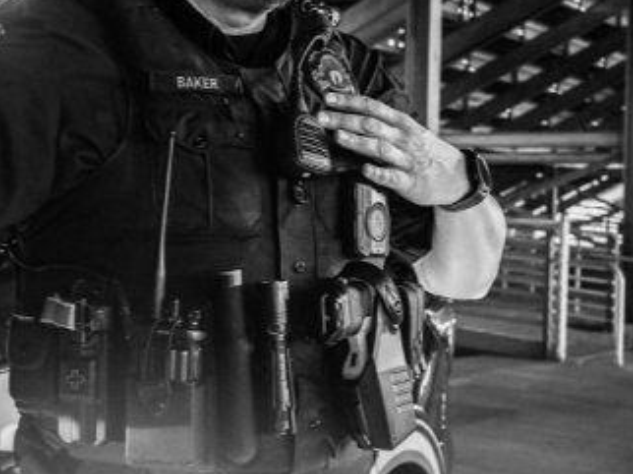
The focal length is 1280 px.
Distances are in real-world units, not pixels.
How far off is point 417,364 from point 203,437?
398 mm

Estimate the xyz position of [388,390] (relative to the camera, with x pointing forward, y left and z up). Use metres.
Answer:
(1.75, -0.10, -0.21)

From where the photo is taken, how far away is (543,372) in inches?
378

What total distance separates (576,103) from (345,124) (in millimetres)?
23836

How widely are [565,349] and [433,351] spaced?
27.0ft

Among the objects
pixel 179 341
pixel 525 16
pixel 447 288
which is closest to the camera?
pixel 179 341

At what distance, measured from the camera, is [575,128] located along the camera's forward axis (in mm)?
26338

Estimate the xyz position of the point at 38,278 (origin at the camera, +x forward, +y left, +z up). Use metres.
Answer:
(1.66, 0.36, -0.05)

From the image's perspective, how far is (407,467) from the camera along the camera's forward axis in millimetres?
2848

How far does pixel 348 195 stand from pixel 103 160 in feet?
1.16

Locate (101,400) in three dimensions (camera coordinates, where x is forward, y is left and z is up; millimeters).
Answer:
(1587, 268, -203)

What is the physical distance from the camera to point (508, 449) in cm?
656

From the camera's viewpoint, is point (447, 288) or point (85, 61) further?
point (447, 288)

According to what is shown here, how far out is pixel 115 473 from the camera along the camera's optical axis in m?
1.64

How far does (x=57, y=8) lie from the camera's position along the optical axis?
164 cm

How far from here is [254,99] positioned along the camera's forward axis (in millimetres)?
1714

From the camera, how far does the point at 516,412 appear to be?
7.72 metres

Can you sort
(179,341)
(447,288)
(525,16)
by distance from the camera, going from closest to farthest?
1. (179,341)
2. (447,288)
3. (525,16)

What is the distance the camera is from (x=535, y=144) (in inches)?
867

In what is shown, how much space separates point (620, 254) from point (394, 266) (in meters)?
10.6

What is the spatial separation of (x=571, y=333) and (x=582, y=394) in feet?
12.2

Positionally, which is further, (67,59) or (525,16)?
(525,16)

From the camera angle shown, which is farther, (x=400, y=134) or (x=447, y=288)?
(x=447, y=288)
